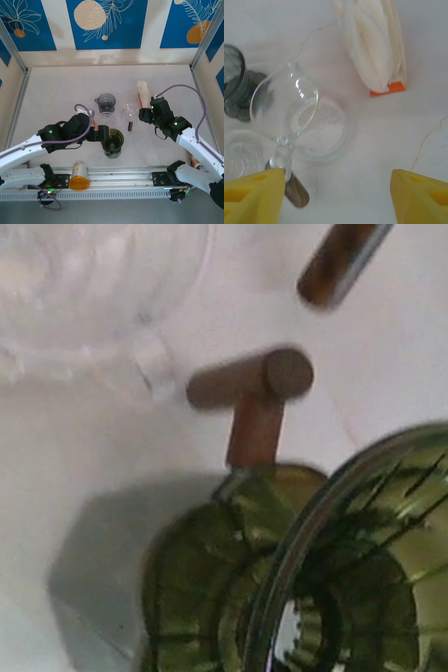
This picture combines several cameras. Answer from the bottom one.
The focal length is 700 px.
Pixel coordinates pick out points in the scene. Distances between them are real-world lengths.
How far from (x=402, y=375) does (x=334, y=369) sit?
0.141ft

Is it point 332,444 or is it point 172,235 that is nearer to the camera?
point 172,235

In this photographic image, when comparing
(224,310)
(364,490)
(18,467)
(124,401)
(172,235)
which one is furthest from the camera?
(224,310)

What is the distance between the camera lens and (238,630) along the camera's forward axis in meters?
0.20

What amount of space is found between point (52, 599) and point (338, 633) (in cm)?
11.7

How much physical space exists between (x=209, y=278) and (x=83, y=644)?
167 mm

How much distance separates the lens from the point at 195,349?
1.031 feet

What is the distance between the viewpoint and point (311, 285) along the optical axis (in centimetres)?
29.7

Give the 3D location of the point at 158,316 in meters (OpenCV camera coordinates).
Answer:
(-0.021, -0.042, 0.222)

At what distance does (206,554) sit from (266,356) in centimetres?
6.6

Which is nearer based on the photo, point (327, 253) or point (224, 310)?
point (327, 253)

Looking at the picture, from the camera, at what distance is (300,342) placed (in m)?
0.34

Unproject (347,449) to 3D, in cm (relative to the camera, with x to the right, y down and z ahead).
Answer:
(6.0, 0.0, 34.8)

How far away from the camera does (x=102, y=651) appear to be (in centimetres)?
28.4

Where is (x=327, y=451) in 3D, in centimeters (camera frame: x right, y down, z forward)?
(5.0, 0.1, 34.2)

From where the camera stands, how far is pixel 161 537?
201 mm

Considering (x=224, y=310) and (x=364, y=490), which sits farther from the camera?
(x=224, y=310)

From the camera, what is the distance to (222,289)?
323 millimetres

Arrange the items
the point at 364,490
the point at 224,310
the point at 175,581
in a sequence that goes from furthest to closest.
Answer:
the point at 224,310
the point at 175,581
the point at 364,490

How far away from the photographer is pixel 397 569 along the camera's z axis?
0.21 m

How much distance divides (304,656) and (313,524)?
3.92 inches

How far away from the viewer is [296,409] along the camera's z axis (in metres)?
0.34

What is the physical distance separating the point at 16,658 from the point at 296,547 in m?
0.17
